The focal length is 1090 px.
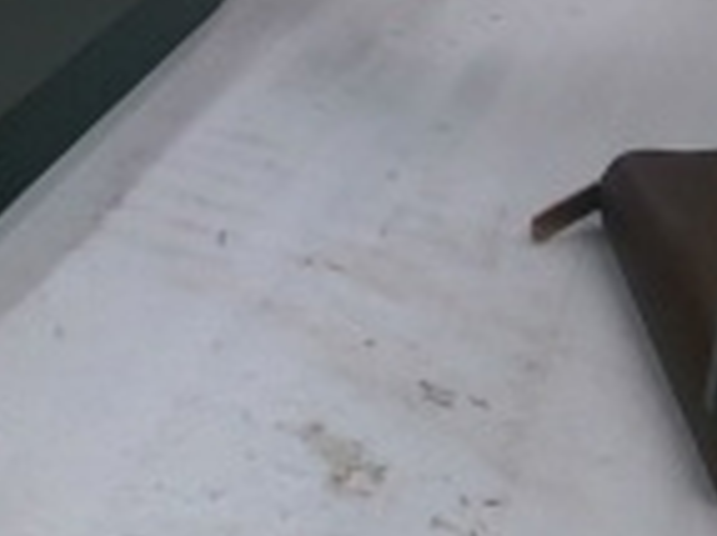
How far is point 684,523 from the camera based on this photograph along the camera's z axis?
24.0cm

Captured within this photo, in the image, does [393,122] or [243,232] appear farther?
[393,122]

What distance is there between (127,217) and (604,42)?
19.7 centimetres

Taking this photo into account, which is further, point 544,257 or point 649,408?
point 544,257

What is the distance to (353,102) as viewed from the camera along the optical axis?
343 millimetres

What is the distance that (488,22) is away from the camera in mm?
395

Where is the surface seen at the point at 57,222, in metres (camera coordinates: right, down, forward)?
(-0.079, -0.012, 0.280)

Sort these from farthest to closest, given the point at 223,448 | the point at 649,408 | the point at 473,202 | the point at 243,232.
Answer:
the point at 473,202
the point at 243,232
the point at 649,408
the point at 223,448

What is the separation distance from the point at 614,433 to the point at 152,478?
105 millimetres

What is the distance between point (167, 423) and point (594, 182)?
0.453 ft

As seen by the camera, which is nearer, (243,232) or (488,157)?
(243,232)

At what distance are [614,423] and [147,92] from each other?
169 mm

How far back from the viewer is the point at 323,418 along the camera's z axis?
245mm

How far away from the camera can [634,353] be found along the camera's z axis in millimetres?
277

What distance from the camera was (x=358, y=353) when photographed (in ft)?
0.86

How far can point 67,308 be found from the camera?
257 mm

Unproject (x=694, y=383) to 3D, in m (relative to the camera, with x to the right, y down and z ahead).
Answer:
(0.075, 0.026, 0.255)

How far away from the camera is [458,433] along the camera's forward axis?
24.8cm

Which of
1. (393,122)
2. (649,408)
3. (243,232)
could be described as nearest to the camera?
(649,408)

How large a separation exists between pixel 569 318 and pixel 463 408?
46 mm

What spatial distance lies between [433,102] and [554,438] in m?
0.14

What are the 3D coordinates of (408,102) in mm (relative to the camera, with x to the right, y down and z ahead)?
(15, -53, 347)

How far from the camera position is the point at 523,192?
321 millimetres
